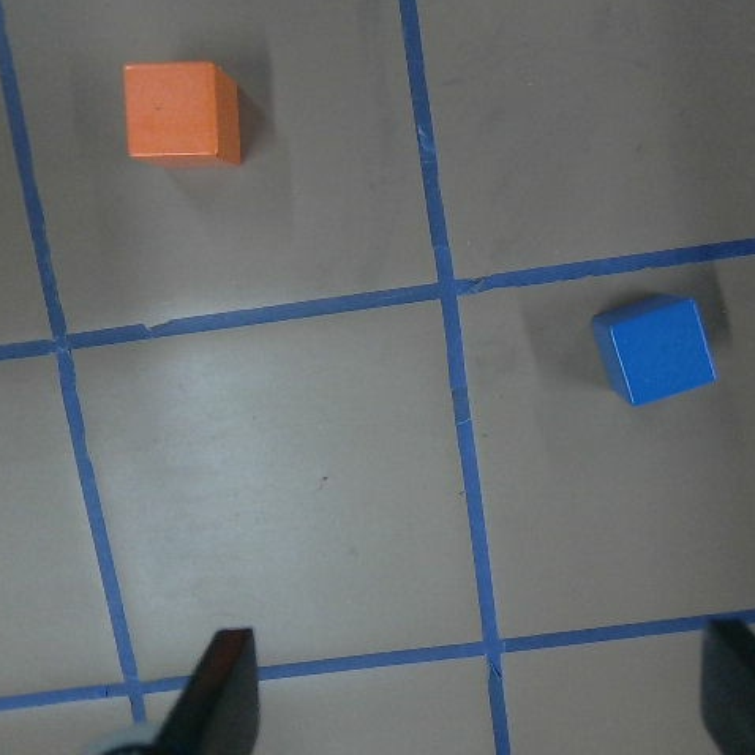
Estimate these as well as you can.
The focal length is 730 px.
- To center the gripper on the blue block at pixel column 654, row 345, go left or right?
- Right
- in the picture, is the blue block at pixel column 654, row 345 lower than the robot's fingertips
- No
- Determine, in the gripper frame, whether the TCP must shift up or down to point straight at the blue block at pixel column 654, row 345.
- Up
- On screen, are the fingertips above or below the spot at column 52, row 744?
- Above
